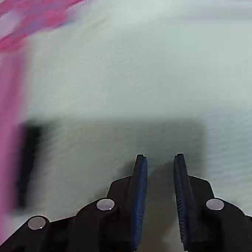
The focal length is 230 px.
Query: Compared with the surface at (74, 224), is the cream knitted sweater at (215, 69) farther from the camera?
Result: yes
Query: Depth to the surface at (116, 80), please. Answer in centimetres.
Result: 16.5cm.
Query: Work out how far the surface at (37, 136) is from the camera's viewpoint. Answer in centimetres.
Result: Roughly 15.8cm from the viewpoint.
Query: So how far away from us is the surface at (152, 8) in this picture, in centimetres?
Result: Roughly 19.0cm.
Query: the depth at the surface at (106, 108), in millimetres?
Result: Approximately 157mm.
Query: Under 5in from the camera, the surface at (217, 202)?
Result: yes
